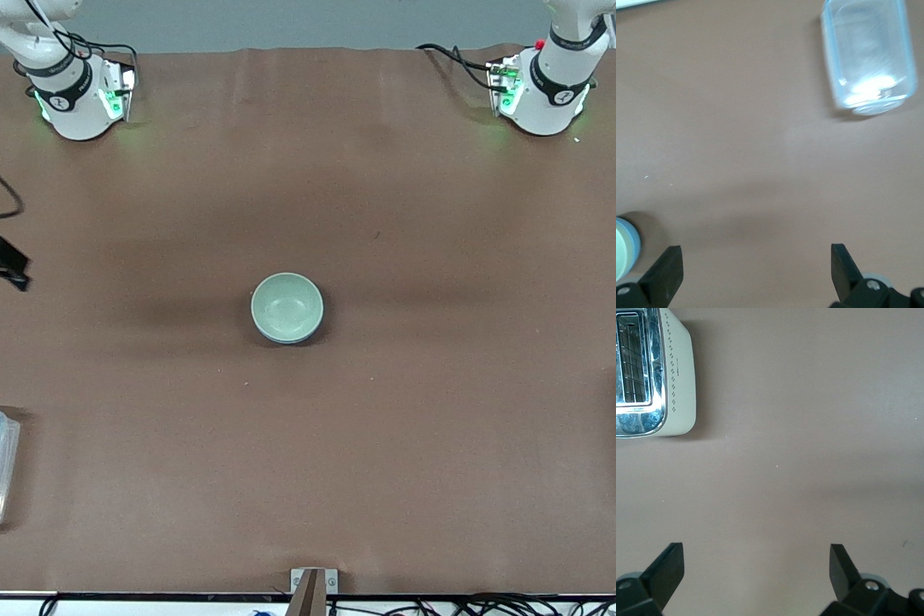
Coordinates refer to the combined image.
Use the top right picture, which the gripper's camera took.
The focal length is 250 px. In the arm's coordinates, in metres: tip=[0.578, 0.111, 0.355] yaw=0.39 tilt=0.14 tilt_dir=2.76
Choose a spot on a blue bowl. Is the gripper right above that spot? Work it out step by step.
Blue bowl: pixel (629, 236)
Spot straight below the gripper: (785, 183)
Error right in the image: about -0.308 m
Error up in the image: about -0.098 m
Image right, in the arm's axes = (cos(yaw), sin(yaw)) = (cos(0.39), sin(0.39)) = (0.925, 0.380)
Image up, in the arm's axes = (-sin(yaw), cos(yaw)) = (-0.380, 0.925)
Move = error right * image right + error up * image up = -0.308 * (0.925, 0.380) + (-0.098) * (-0.380, 0.925) = (-0.248, -0.208) m
Target = tip + move = (0.578, 0.111) + (-0.248, -0.208) = (0.330, -0.097) m
Distance to move = sqrt((-0.248)^2 + (-0.208)^2) = 0.324 m
Lined up (within 0.02 m)? 0.324 >= 0.02, so no
